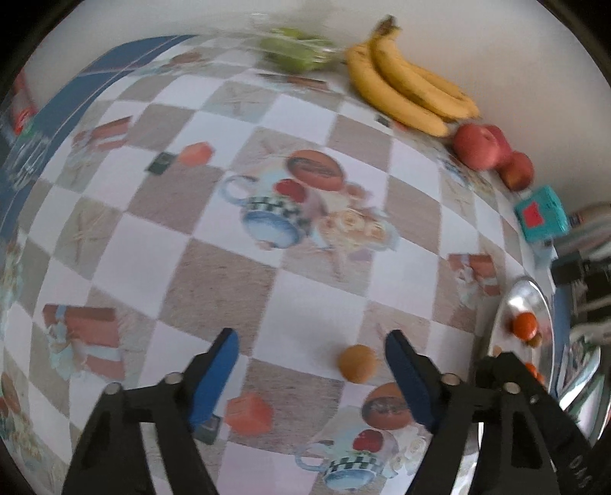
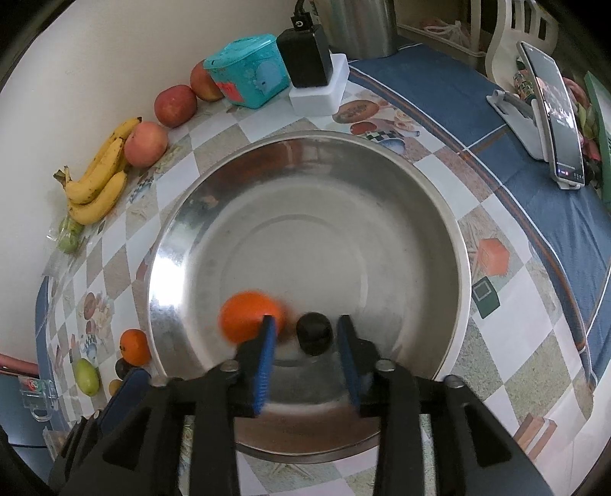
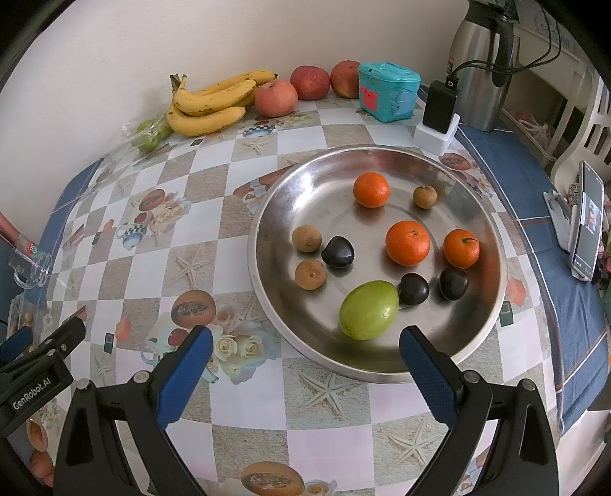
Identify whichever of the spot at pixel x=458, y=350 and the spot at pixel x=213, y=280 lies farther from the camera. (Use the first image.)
spot at pixel x=458, y=350
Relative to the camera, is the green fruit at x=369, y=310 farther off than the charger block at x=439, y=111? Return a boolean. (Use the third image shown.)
false
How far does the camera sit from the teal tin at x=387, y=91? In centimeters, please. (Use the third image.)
25.1
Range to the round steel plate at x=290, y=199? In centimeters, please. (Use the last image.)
22.7
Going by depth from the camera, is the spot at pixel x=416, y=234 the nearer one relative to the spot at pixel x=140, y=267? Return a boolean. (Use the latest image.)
true
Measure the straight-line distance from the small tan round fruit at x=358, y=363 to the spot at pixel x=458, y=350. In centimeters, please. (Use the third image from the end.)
12.0
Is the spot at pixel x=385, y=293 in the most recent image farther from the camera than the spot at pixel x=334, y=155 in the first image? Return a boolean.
false
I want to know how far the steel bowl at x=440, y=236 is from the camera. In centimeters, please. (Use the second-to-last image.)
12.4
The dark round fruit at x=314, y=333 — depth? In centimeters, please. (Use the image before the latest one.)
13.4
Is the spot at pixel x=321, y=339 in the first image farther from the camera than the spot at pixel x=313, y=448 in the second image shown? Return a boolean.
true
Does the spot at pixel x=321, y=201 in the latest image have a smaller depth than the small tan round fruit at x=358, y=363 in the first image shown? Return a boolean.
false
